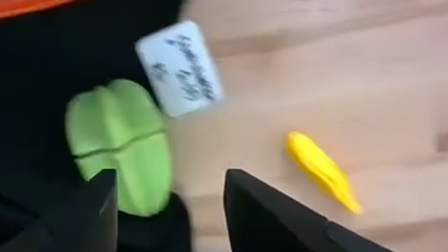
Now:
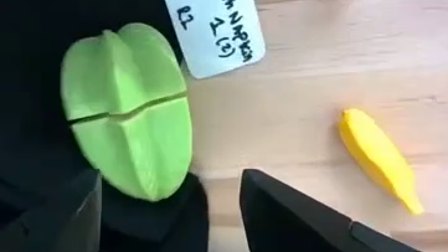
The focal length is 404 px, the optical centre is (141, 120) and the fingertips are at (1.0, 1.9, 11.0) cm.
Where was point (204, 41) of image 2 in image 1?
[175, 88]
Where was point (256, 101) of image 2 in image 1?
[219, 131]
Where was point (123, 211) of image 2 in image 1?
[122, 227]
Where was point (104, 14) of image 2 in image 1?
[95, 73]
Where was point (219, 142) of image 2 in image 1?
[193, 166]
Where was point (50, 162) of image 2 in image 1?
[60, 191]
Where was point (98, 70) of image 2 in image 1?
[94, 116]
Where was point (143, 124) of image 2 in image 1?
[132, 155]
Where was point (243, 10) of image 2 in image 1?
[203, 63]
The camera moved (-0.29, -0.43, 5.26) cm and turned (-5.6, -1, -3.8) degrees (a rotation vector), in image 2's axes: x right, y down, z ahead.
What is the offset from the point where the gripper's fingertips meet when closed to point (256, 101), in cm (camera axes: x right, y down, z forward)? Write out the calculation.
In image 1: (219, 131)
Lens distortion: small
Corrected for the turn = (219, 131) rotated by (5.6, 1, 3.8) degrees = (227, 97)
Shift in x = 227 − 256 = -29 px
Pixels from centre = 227 − 141 = 86 px
Depth = (focal length × move right − pixels from centre × move ahead) ÷ shift = (404 × (-0.29) − 86 × 5.26) ÷ (-29) = (-117.16 − 452.36) ÷ (-29) = -569.52 ÷ (-29) = 19.6 cm
Right of the camera = (x − centre x) × depth ÷ focal length = (256 − 141) × 19.6 ÷ 404 = 5.6 cm
Down from the camera = (y − centre y) × depth ÷ focal length = (101 − 120) × 19.6 ÷ 404 = -0.9 cm
From the fingertips = (right, down, depth) − fingertips = (5.6, -0.9, 19.6) − (1.0, 1.9, 11.0) = (4.6, -2.8, 8.6) cm
Would the fingertips close on that exact spot? no
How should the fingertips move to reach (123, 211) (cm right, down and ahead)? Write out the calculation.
In image 1: (122, 227)
Lens distortion: small
Corrected for the turn = (122, 227) rotated by (5.6, 1, 3.8) degrees = (124, 184)
Shift in y = 184 − 211 = -27 px
Pixels from centre = 184 − 120 = 64 px
Depth = (focal length × move down − pixels from centre × move ahead) ÷ shift = (404 × (-0.43) − 64 × 5.26) ÷ (-27) = (-173.72 − 336.64) ÷ (-27) = -510.36 ÷ (-27) = 18.9 cm
Right of the camera = (x − centre x) × depth ÷ focal length = (123 − 141) × 18.9 ÷ 404 = -0.8 cm
Down from the camera = (y − centre y) × depth ÷ focal length = (211 − 120) × 18.9 ÷ 404 = 4.3 cm
From the fingertips = (right, down, depth) − fingertips = (-0.8, 4.3, 18.9) − (1.0, 1.9, 11.0) = (-1.8, 2.4, 7.9) cm
Would the fingertips close on that exact spot? no
